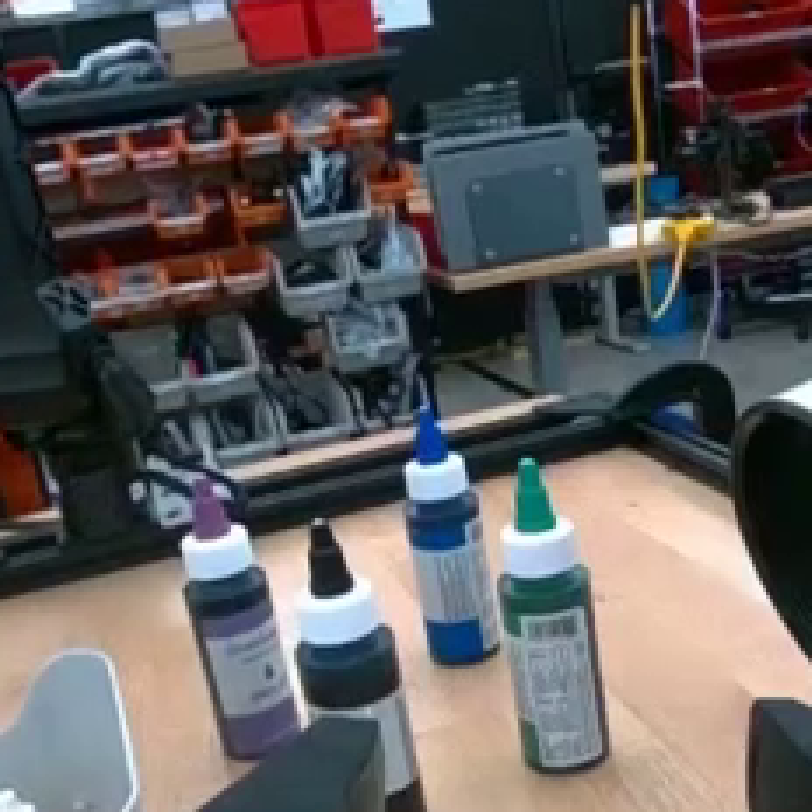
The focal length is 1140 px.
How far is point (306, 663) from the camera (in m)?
0.39
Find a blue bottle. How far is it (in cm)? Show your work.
Pixel: (442, 502)
Endpoints: (424, 410), (468, 662)
Span in the image = sqrt((468 - 424)**2 + (662 - 410)**2) = 256 px
Actual span ~ 11.9 cm
Distance = focal length * actual span / span in the image = 1140 * 11.9 / 256 = 53.0 cm
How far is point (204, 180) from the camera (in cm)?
227.3
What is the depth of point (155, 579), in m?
0.70
